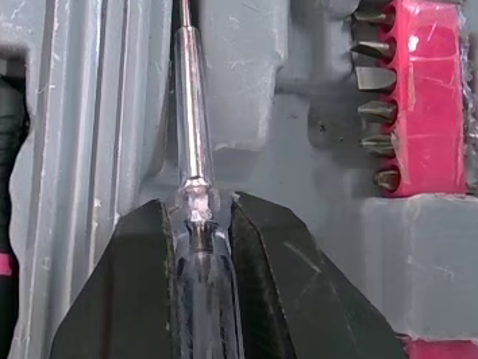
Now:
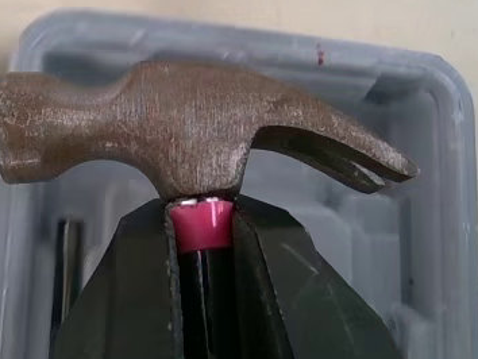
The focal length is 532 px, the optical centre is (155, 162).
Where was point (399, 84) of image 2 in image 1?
out of view
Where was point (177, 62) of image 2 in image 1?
out of view
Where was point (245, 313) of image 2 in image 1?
on the gripper
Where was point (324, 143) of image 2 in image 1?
out of view
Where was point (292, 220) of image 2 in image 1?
on the gripper
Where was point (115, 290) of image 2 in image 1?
on the gripper
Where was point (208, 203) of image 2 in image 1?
moved
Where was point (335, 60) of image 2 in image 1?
out of view
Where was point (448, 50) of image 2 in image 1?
out of view
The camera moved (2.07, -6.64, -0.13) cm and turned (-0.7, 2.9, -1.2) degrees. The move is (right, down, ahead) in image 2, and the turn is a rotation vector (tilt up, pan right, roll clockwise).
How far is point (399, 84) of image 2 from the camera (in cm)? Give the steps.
Match in image 1: out of view, so can't triangulate
Estimated depth ≈ 13.5 cm
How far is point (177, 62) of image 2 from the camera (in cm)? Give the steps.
Match in image 1: out of view, so can't triangulate
Estimated depth ≈ 9.5 cm
